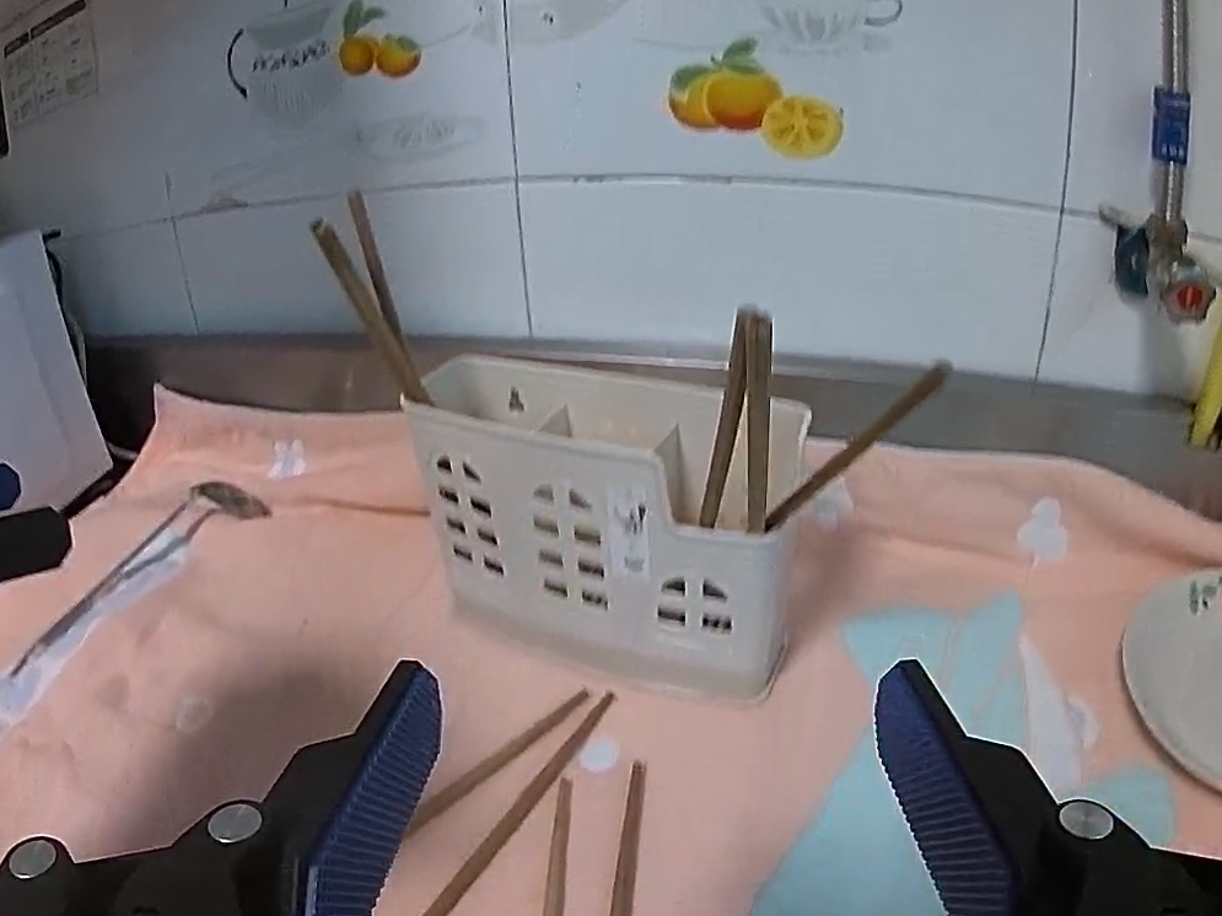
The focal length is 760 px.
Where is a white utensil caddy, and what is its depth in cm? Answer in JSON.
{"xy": [563, 483], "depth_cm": 33.4}
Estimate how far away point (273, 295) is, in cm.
53.4
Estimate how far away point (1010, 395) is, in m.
0.416
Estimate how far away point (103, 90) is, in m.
0.462
